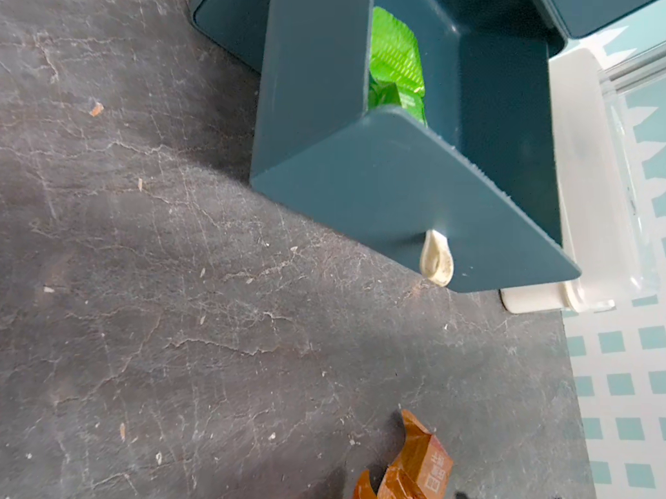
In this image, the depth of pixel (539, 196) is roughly 28.9 cm.
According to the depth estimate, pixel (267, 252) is 27.1 cm from the camera.
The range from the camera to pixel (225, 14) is 25.9 cm.
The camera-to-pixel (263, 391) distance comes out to 24.0 cm.
